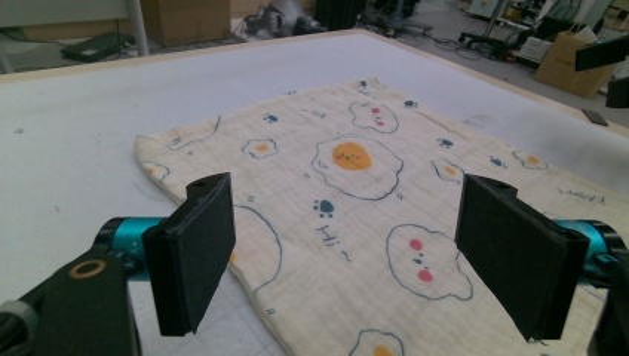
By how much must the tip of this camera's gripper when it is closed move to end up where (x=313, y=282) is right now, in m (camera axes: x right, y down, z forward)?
(-0.010, 0.049, 0.060)

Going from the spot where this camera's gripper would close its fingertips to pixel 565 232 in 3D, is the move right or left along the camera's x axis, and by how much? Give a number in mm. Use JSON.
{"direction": "right", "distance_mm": 41}

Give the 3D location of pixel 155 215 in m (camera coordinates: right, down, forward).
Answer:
(-0.097, 0.023, 0.195)

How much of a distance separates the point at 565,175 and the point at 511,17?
426.7 centimetres

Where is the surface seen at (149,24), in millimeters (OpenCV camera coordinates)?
(-1099, -1019, 2119)

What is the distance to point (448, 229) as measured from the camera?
219 mm

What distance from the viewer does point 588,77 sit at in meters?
2.49

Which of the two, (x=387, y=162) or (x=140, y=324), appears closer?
(x=140, y=324)

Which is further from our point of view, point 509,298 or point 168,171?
point 168,171

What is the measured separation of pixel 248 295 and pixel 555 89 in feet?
10.80

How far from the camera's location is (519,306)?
0.236 ft

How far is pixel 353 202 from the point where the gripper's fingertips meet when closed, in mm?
116

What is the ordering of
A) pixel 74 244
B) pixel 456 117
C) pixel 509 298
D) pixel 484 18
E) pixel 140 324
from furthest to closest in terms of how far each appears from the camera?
pixel 484 18 → pixel 456 117 → pixel 74 244 → pixel 140 324 → pixel 509 298

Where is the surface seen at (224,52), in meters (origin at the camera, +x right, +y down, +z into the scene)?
(-0.119, -0.165, 0.423)

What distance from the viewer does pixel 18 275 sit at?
15.5cm

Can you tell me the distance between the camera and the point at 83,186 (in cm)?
20.5

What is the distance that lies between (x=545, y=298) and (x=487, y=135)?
1.023 feet

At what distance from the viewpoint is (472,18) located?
4.46 metres

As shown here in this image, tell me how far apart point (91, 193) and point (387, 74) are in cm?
37.1

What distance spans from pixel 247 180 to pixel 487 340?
173 mm

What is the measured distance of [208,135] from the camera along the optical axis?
269mm

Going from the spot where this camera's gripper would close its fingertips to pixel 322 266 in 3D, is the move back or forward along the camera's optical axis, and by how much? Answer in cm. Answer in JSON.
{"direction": "forward", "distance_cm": 6.9}

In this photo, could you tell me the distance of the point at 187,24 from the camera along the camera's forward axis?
216.5cm

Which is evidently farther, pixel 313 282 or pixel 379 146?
pixel 379 146

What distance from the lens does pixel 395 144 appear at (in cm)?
29.8

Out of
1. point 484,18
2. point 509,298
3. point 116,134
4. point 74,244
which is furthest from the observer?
point 484,18

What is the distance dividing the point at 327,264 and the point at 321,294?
20 millimetres
